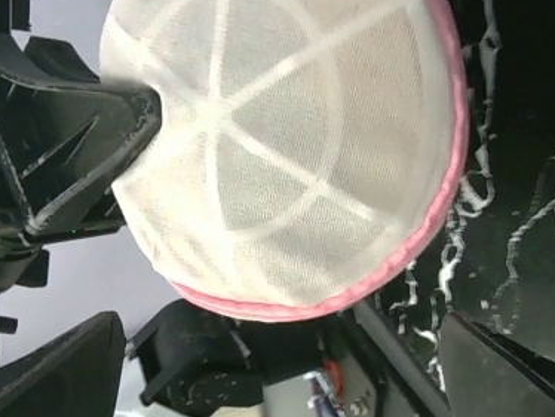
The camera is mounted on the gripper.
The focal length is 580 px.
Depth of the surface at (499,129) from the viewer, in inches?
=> 9.5 inches
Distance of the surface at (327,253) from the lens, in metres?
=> 0.196 metres
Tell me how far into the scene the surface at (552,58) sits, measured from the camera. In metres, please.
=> 0.207 metres
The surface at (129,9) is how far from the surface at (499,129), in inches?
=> 6.1 inches
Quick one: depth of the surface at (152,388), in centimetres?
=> 41.7 centimetres
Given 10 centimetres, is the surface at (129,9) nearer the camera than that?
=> No
